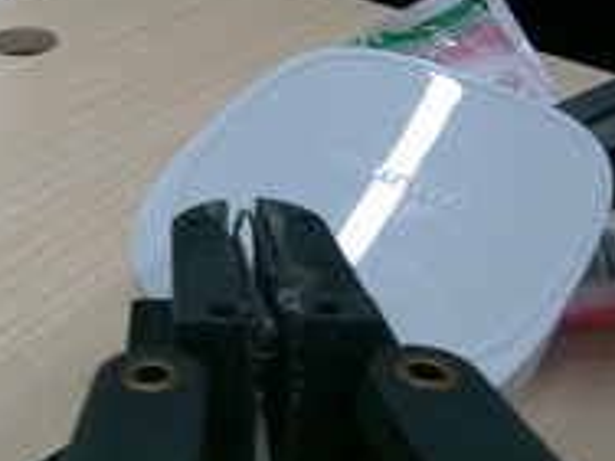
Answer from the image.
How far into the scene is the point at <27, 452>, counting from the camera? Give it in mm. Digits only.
213
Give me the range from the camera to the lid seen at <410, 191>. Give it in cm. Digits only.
14.0
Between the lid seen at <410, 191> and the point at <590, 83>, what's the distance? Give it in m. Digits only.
0.414
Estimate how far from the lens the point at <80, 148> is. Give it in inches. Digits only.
14.0
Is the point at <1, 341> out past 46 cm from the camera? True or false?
false
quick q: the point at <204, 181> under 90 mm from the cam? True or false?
false
